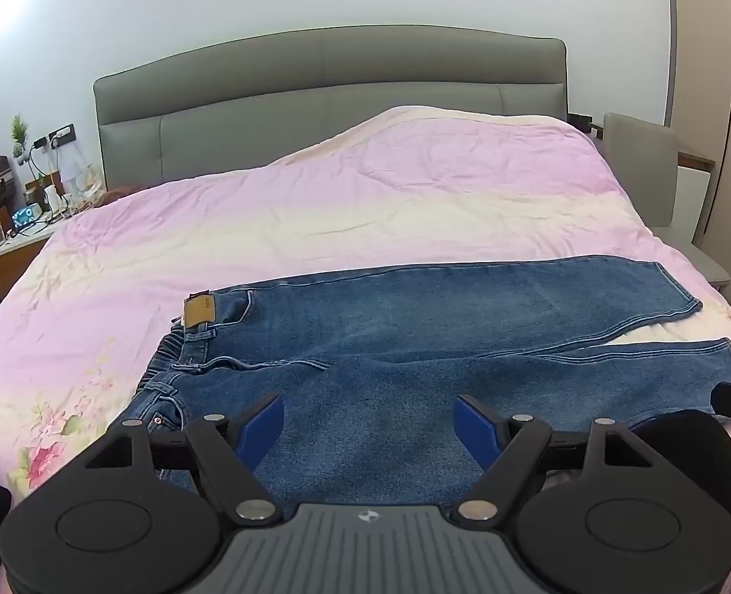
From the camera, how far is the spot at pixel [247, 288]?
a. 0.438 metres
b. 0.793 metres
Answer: a
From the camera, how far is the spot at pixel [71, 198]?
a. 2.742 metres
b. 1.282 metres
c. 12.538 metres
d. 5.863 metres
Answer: b
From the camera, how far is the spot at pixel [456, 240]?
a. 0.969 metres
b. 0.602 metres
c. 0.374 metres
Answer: b
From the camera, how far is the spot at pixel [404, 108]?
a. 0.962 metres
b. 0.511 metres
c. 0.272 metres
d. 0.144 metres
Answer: a
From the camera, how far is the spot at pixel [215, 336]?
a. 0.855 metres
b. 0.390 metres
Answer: b
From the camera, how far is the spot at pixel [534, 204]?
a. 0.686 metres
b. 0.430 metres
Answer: a
